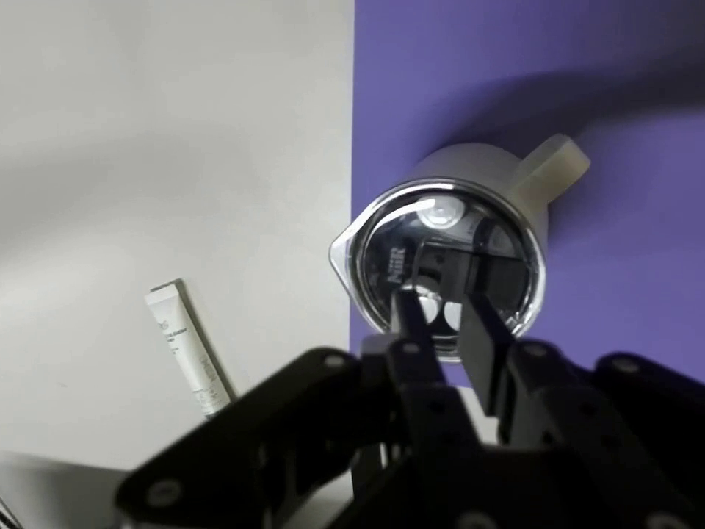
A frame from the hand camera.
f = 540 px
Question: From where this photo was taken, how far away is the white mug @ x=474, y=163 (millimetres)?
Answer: about 252 mm

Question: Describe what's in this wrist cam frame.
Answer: A black gripper reaches over a light-colored mug with a clear lid on a purple and white surface, with a small white tube off to the left.

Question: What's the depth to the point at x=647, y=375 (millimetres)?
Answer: about 117 mm

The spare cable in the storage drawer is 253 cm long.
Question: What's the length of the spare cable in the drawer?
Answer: The spare cable is 253 cm long.

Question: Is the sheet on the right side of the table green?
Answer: No, it's purple.

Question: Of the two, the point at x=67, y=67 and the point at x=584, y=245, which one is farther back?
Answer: the point at x=67, y=67

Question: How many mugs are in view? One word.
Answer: One

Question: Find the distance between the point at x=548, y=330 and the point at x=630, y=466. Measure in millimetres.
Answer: about 255 mm

